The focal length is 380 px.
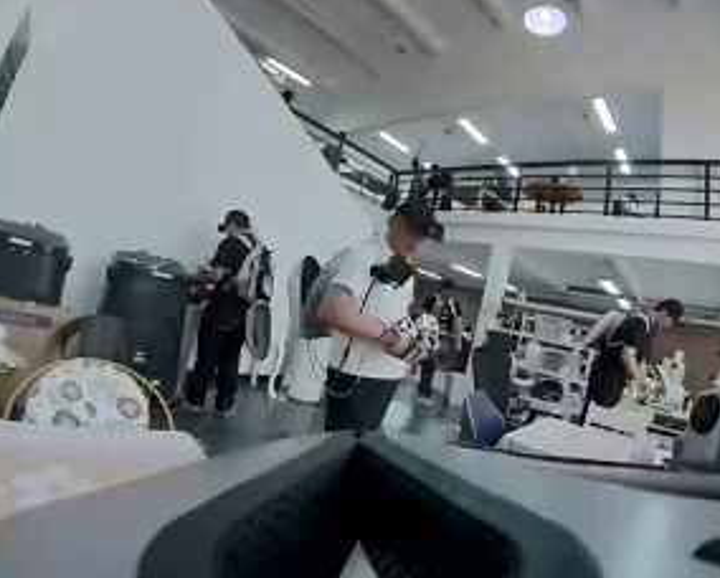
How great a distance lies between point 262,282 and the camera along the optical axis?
8.593ft

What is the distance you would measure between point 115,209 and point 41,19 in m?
1.55

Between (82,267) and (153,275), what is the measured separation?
2.595 feet

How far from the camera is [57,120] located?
2.19m

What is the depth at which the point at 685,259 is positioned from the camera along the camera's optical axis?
3.73 m

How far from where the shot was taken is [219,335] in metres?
2.63

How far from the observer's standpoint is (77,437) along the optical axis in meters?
0.83

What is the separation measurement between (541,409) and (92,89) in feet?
19.01

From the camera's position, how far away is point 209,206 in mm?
3141

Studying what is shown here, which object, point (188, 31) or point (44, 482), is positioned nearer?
point (44, 482)

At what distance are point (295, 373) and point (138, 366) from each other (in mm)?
1562

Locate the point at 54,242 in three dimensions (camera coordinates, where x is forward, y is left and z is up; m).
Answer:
(1.899, 1.819, 0.247)

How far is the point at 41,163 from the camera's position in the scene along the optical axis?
85.52 inches

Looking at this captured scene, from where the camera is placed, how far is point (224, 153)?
10.384ft

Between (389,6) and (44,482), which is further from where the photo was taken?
(389,6)

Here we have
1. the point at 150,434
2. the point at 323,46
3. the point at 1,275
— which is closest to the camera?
the point at 150,434

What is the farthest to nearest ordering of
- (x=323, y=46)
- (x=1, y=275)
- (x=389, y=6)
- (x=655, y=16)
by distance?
(x=323, y=46)
(x=389, y=6)
(x=655, y=16)
(x=1, y=275)

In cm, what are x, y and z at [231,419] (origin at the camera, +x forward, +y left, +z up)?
(272.2, 94.3, -98.6)

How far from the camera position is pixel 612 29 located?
4.40 m

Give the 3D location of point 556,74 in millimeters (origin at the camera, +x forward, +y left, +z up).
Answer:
(5079, -3107, 3286)

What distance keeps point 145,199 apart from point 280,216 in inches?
51.28

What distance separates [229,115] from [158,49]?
2.773 ft

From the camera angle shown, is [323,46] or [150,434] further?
[323,46]
